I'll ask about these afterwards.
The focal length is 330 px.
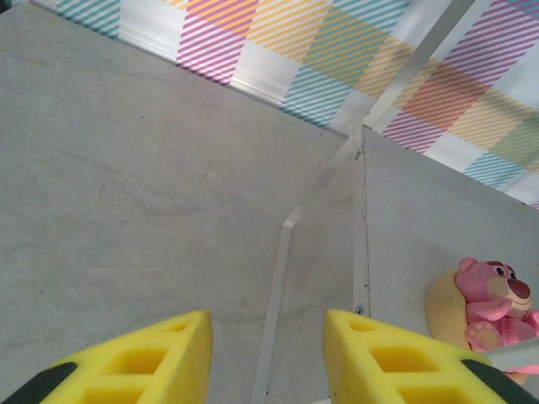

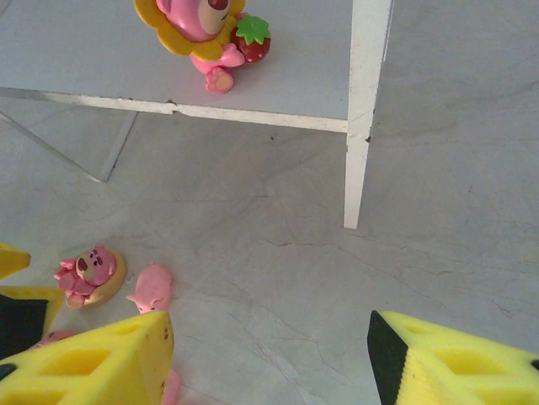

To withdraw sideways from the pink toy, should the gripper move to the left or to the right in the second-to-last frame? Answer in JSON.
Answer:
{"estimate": "left"}
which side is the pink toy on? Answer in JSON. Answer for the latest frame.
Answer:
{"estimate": "left"}
